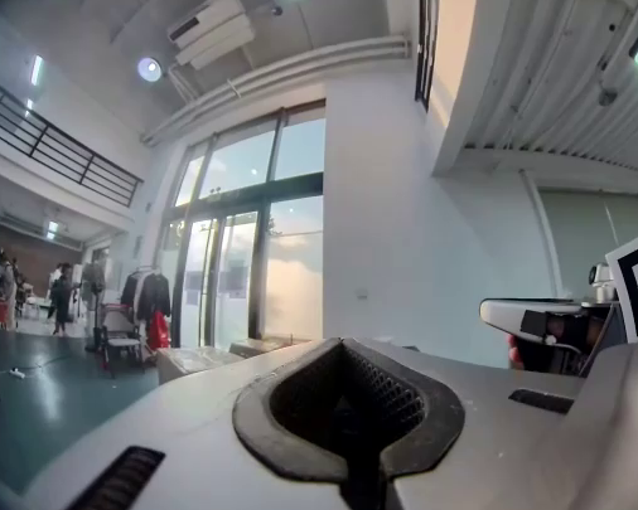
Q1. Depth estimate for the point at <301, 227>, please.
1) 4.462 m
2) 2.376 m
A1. 2

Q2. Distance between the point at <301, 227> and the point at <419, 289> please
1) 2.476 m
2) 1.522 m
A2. 2

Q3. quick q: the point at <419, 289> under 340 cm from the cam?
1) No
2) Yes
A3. 2

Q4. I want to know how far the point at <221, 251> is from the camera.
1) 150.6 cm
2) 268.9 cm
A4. 2

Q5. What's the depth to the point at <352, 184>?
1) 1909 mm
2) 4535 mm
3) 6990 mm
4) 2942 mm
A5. 1

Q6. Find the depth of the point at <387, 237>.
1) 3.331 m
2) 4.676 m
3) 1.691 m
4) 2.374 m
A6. 3

